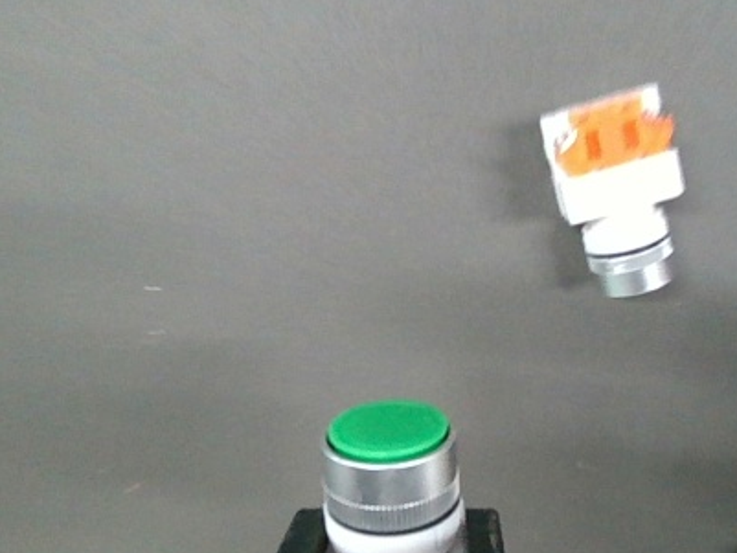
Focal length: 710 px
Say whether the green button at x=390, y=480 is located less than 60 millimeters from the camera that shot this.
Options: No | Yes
No

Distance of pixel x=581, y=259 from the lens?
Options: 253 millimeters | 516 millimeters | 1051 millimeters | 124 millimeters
253 millimeters

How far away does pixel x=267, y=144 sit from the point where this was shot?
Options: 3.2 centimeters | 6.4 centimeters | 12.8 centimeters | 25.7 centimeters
25.7 centimeters

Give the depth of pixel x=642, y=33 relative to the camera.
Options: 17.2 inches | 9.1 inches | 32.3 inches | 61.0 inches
9.1 inches

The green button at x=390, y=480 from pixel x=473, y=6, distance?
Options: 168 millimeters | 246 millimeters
168 millimeters

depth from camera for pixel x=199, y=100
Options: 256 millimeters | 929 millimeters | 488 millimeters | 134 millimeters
256 millimeters

